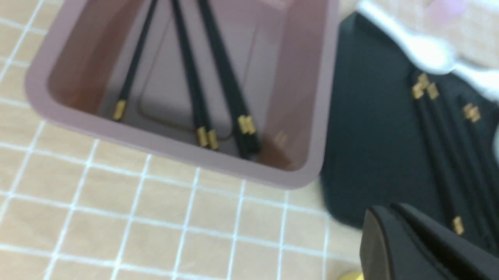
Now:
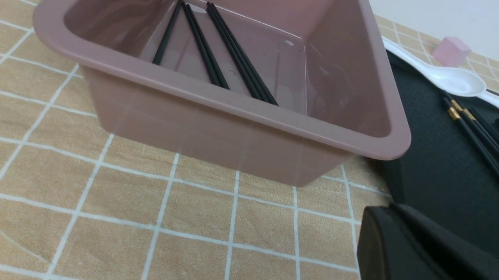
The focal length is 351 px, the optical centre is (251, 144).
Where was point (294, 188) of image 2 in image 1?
[243, 178]
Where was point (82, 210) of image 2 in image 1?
[76, 204]
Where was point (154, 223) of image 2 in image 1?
[129, 213]
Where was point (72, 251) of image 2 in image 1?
[71, 236]
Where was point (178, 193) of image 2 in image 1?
[148, 187]
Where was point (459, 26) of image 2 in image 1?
out of view
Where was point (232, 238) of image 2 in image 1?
[187, 223]
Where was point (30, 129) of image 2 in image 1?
[33, 137]
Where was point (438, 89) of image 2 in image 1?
[410, 63]
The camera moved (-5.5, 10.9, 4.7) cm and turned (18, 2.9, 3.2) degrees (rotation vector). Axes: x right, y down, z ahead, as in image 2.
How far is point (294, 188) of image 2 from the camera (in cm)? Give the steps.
In image 1: (243, 178)
Lens distortion: small
Corrected for the turn = (243, 178) rotated by (-18, -2.9, -3.2) degrees = (229, 298)
Disparity in y = 298 - 188 = 110 px
Pixels from centre = 298 - 144 = 154 px
Depth = (focal length * move down - pixels from centre * move ahead) / disparity = (351 * 10.9 - 154 * 4.7) / 110 = (3825.9 - 723.8) / 110 = 3102.1 / 110 = 28.2 cm
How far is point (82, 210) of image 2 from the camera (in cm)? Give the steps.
In image 1: (76, 204)
Lens distortion: small
Corrected for the turn = (76, 204) rotated by (-18, -2.9, -3.2) degrees = (38, 344)
Disparity in y = 344 - 210 = 134 px
Pixels from centre = 344 - 144 = 200 px
Depth = (focal length * move down - pixels from centre * move ahead) / disparity = (351 * 10.9 - 200 * 4.7) / 134 = (3825.9 - 940) / 134 = 2885.9 / 134 = 21.5 cm
